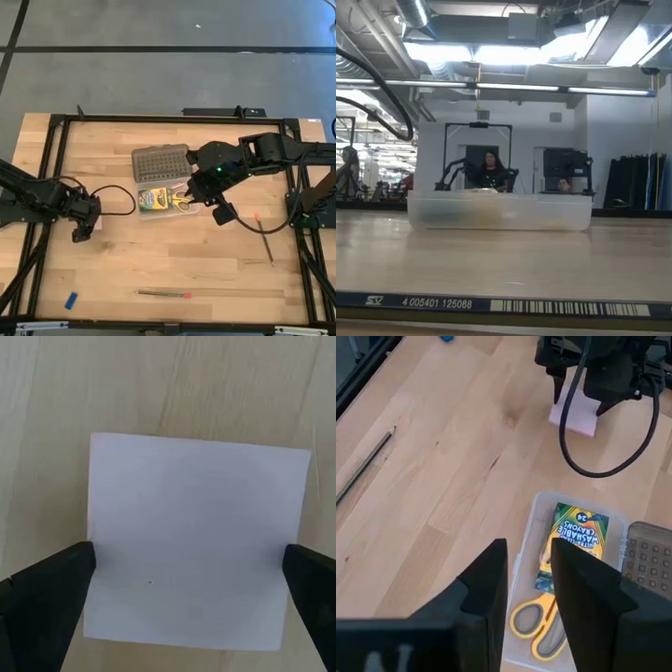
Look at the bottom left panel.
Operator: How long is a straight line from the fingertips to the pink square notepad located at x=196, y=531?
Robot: 1.3 centimeters away.
